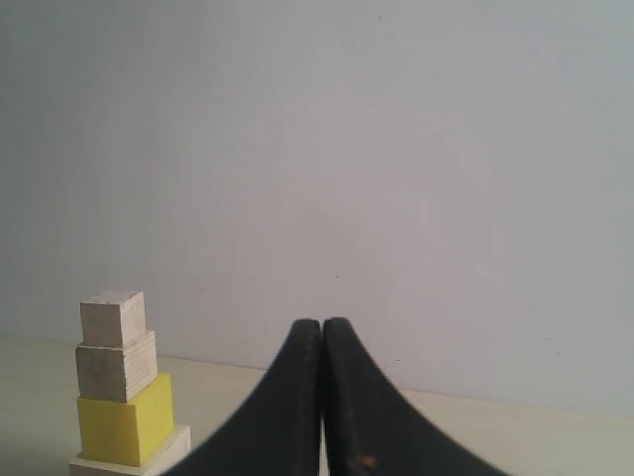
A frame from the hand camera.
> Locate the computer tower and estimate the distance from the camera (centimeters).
not found
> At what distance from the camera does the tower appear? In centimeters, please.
43.1 cm
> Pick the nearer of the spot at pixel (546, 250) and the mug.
not visible
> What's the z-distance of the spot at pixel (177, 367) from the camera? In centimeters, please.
79.2 cm
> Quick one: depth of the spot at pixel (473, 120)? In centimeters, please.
64.2 cm
